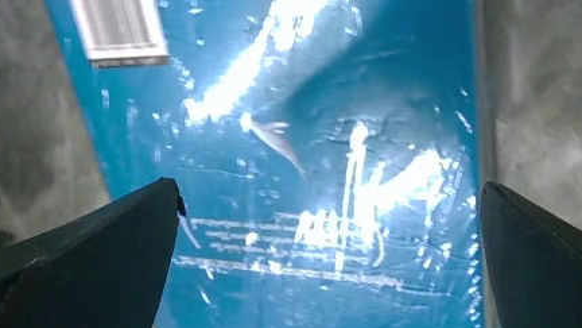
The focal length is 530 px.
From the fingertips, the distance to the cover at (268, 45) comes to 2 in.
